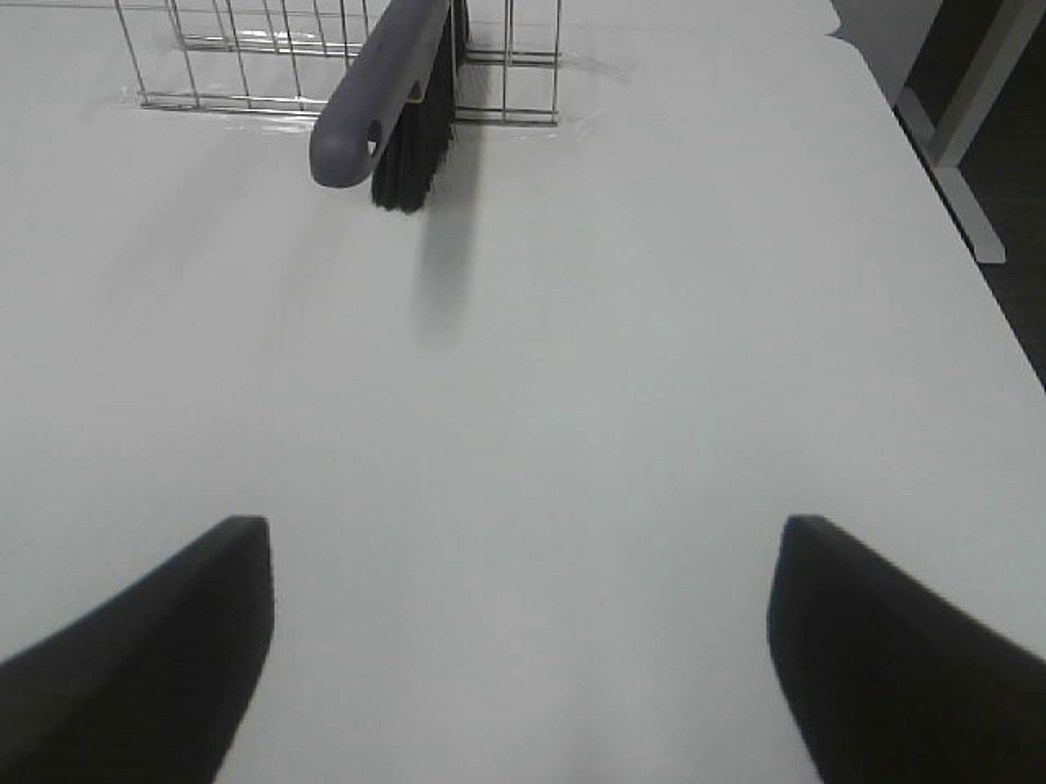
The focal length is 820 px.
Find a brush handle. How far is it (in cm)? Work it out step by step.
Position in the image: (389, 72)
Opposite edges: (349, 70), (403, 104)
Size in pixels = sqrt((403 - 349)**2 + (104 - 70)**2) = 64 px
Real size ~ 3.0 cm
Distance from the camera = focal length * real size / size in pixels = 820 * 3.0 / 64 = 38.4 cm
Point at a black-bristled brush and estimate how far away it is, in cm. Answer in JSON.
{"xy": [386, 121], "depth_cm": 38.1}
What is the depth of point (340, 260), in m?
0.494
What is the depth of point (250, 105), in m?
0.593
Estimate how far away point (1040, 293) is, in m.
1.629
